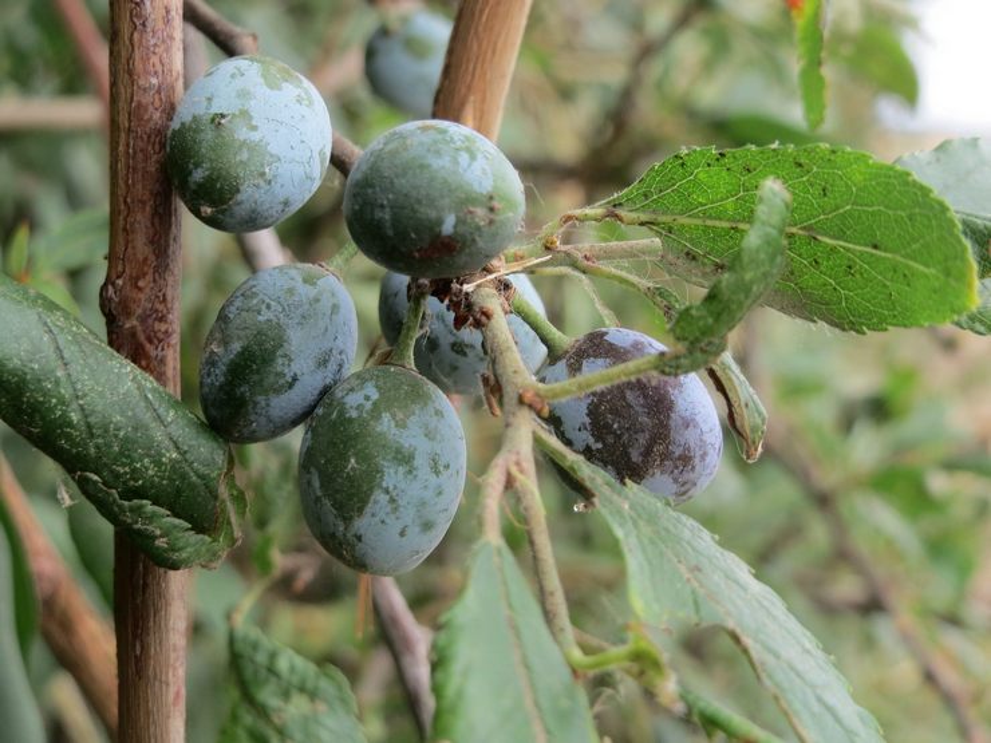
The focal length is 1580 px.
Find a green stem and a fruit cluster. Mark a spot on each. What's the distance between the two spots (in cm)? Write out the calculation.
Green stem: pixel (525, 461), depth ≈ 15.6 cm
Fruit cluster: pixel (316, 321), depth ≈ 18.1 cm
Gap in the image plane ≈ 2.8 cm
Depth gap = 18.1 - 15.6 = 2.5 cm
Straight-line distance = √(gap in the image plane² + depth gap²) = √(2.8² + 2.5²) = 3.8 cm
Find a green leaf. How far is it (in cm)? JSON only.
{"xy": [830, 233], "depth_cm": 17.0}
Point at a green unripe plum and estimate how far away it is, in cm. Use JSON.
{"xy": [382, 470], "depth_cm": 16.8}
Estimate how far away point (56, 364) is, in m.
0.17
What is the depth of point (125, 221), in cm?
17.3
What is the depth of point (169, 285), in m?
0.18
